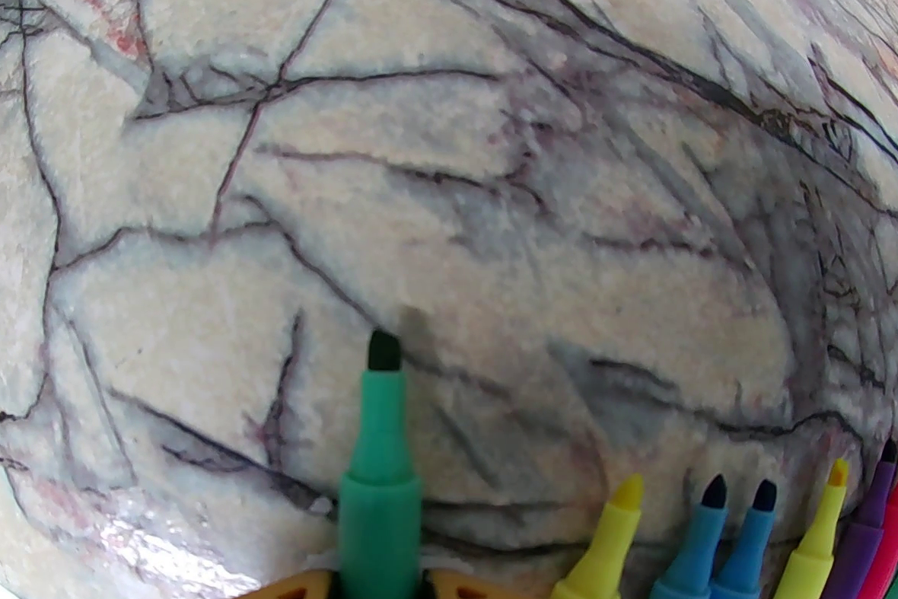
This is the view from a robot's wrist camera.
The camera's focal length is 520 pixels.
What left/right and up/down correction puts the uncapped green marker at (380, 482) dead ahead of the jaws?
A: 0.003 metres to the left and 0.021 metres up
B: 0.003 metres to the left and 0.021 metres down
A
